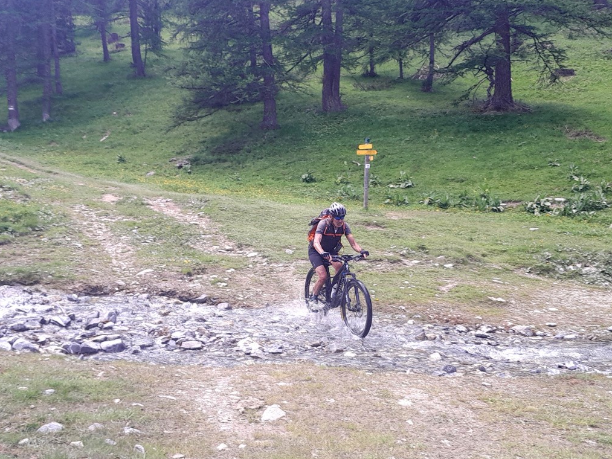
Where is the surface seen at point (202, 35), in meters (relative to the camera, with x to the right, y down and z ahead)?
(-5.72, -10.80, 34.78)

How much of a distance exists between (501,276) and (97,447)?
10534 millimetres

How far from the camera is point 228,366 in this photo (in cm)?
866

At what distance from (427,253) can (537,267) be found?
2.68m

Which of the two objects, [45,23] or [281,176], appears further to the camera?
[45,23]

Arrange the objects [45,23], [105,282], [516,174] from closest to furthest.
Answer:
[105,282], [516,174], [45,23]

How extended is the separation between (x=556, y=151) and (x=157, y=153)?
20.8 m

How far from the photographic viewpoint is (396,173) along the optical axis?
27.4m

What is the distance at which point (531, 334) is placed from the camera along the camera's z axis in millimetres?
10694

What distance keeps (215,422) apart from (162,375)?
1.68 metres

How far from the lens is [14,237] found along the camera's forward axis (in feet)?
50.1

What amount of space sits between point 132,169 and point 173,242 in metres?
17.1

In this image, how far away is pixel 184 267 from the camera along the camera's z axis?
1386cm

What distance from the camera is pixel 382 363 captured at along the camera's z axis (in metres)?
9.07

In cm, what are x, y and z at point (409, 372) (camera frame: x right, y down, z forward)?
(147, 202, 863)

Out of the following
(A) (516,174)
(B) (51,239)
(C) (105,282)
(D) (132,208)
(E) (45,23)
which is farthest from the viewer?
(E) (45,23)

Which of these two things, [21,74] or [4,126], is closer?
[4,126]

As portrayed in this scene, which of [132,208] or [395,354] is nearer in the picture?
[395,354]

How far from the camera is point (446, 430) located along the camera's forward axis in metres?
6.56

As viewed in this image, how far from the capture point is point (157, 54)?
46402 mm

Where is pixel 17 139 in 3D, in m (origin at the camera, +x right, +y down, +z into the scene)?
(-17.20, -5.36, 37.96)

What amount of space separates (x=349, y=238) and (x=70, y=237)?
825cm

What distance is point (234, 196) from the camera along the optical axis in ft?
78.9
